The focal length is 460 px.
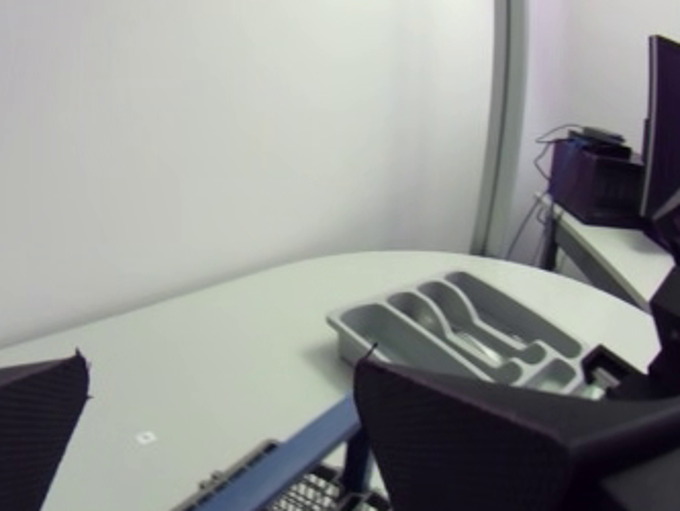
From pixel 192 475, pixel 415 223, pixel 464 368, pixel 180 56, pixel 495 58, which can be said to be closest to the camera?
pixel 192 475

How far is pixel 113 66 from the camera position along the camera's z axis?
53.8 cm

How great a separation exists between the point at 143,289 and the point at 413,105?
0.709m

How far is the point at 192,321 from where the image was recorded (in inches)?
25.78

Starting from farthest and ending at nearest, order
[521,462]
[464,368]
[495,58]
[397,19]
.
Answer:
[397,19]
[495,58]
[464,368]
[521,462]

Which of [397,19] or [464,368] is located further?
[397,19]

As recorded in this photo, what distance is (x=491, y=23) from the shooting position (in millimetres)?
1167

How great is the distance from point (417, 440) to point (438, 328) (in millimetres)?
575

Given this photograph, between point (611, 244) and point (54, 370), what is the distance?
1292 mm

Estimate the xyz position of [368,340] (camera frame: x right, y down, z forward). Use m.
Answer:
(0.042, 0.117, 0.641)

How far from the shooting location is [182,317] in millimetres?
662

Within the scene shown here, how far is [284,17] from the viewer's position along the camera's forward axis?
0.708 meters

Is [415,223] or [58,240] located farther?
[415,223]

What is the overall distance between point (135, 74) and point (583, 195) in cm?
118.2

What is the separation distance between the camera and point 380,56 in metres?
0.899

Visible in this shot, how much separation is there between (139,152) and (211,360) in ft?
1.035

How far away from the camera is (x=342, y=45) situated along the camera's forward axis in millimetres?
818

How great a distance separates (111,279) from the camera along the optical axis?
2.102 feet

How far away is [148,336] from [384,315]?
0.333m

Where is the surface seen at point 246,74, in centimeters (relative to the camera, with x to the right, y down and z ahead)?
(-14.1, -29.1, 69.4)

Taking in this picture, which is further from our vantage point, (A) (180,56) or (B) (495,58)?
(B) (495,58)

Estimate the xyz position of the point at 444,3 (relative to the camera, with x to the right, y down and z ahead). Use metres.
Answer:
(0.284, -0.597, 0.992)

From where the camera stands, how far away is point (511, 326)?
2.224ft
